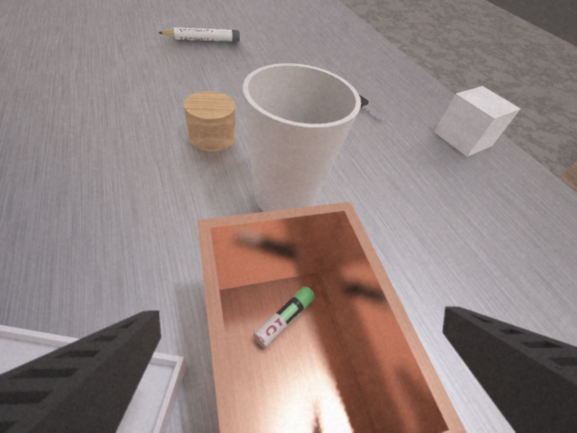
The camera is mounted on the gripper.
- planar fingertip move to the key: 10.4cm to the right; 10.5cm up
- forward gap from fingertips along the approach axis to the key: 29.0cm
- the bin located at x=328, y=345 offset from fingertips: 2.2cm to the right; 6.0cm down; 7.7cm forward
